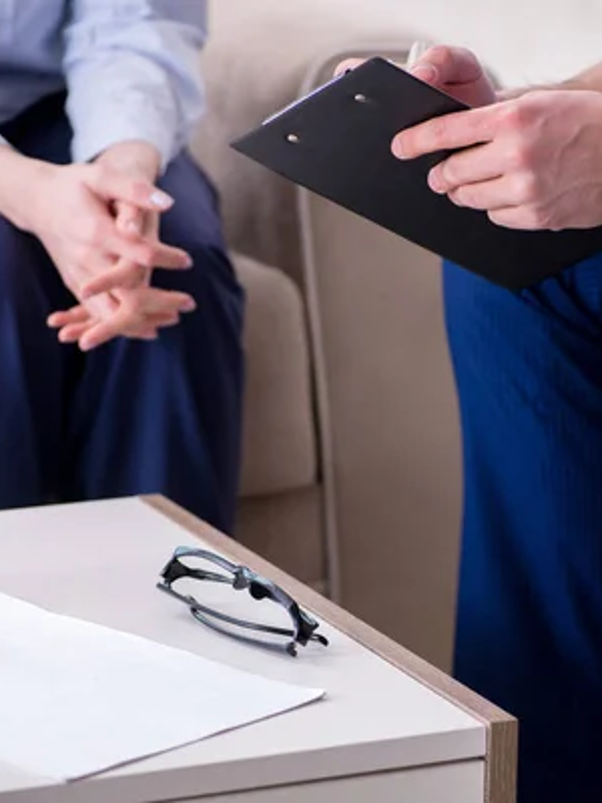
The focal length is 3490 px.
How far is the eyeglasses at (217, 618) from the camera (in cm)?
191.4
